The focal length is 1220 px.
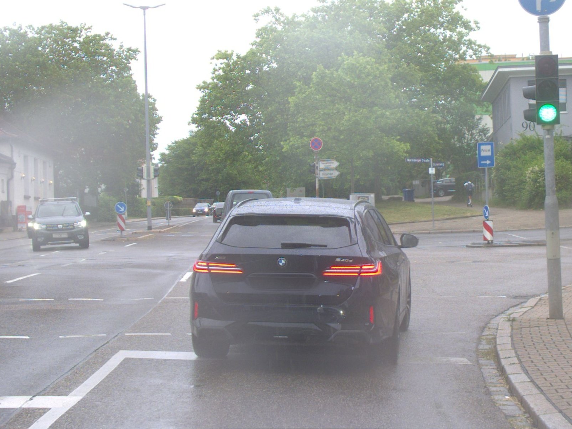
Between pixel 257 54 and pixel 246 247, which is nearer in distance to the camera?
pixel 246 247

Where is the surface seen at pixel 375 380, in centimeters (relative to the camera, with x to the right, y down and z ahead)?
(73, 134, 999)

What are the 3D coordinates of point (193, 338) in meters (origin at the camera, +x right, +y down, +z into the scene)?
(-0.77, 1.02, 10.17)

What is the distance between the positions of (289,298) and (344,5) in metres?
68.2

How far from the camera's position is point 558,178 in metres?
62.1

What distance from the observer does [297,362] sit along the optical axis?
33.1 ft

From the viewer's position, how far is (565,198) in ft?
203

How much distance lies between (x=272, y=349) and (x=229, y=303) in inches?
20.5

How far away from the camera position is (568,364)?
35.7ft

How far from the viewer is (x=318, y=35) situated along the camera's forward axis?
7422 centimetres

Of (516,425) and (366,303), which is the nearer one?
(516,425)

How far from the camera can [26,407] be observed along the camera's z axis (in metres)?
8.64

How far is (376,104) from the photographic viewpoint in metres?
63.2

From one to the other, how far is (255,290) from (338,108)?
52.2m

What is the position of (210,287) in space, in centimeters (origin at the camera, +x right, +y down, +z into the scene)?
(-63, 60, 1016)

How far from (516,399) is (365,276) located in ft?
5.21

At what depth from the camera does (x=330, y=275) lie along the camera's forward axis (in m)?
9.95

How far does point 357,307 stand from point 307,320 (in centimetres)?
43

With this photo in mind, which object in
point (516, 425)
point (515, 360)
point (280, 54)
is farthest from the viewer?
point (280, 54)

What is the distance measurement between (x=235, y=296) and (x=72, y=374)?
1.48m

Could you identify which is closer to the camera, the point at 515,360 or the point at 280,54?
the point at 515,360

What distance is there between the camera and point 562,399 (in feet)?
29.3

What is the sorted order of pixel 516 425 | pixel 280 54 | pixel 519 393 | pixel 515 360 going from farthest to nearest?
1. pixel 280 54
2. pixel 515 360
3. pixel 519 393
4. pixel 516 425
